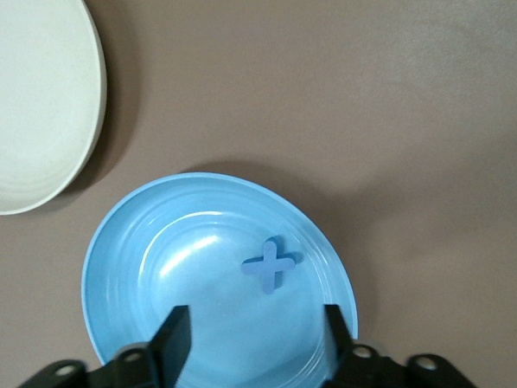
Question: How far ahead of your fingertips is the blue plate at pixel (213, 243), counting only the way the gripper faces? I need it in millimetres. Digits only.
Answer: 79

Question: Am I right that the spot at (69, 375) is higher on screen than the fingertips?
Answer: no

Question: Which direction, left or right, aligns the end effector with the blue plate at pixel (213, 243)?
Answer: left

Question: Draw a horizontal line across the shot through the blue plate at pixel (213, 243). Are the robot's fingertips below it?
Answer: yes

